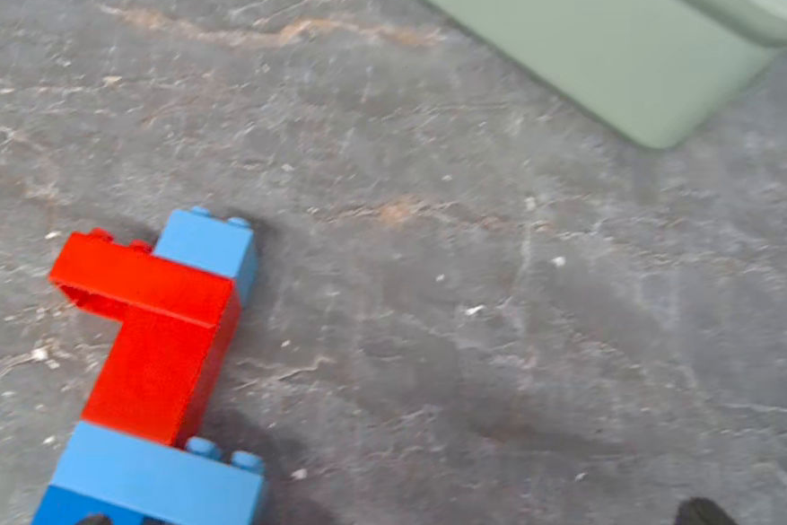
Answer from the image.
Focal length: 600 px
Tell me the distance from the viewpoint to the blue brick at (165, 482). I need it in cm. 19.3
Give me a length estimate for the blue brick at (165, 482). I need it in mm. 65
